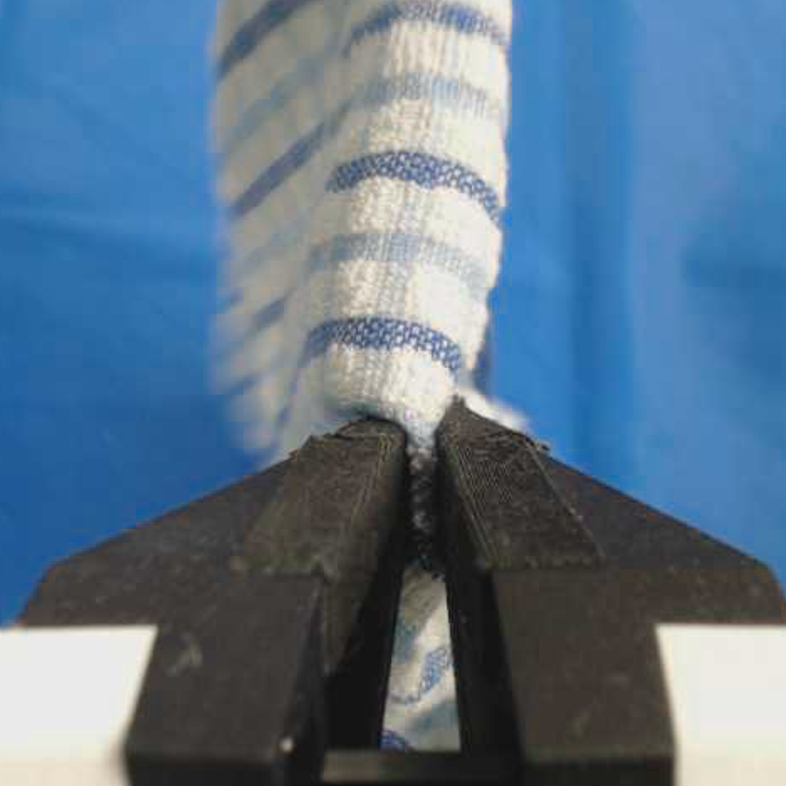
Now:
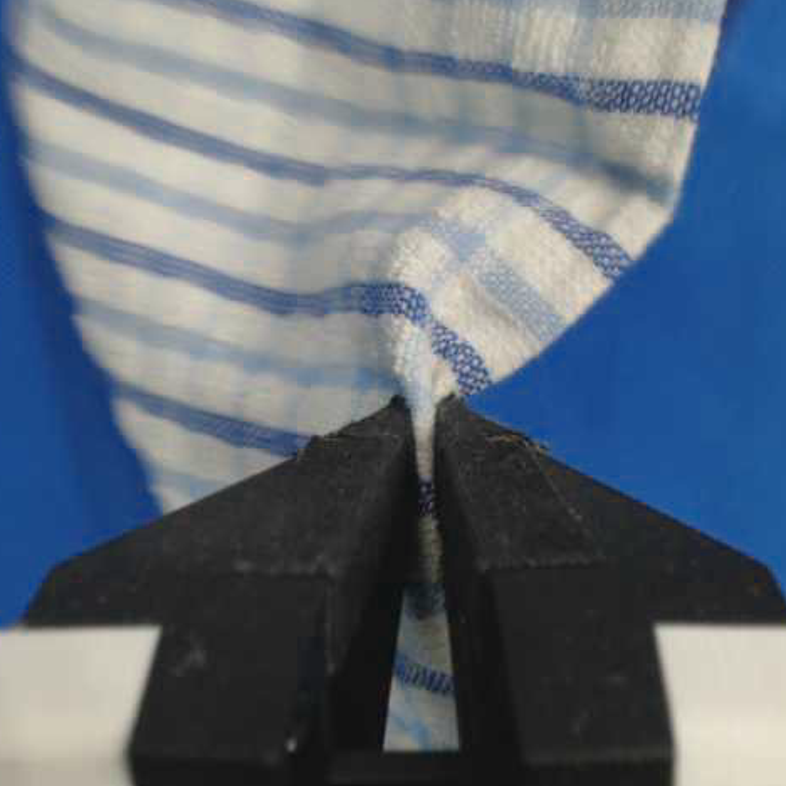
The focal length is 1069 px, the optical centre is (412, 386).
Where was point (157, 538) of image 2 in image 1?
on the gripper
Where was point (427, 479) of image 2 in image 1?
moved
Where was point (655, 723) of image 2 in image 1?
on the gripper
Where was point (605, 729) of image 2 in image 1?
on the gripper
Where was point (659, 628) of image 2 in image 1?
on the gripper
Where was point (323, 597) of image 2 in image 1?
on the gripper
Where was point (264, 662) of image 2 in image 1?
on the gripper
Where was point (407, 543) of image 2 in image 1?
on the gripper
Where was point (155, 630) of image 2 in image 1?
on the gripper
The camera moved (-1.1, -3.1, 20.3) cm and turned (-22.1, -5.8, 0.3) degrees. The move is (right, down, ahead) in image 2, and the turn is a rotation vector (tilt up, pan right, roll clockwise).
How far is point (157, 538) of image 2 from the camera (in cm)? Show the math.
Same point in image 1: it moves with the camera, so can't triangulate
Depth ≈ 10.1 cm
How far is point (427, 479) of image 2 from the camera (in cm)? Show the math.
Same point in image 1: it moved, so can't triangulate
Depth ≈ 14.2 cm
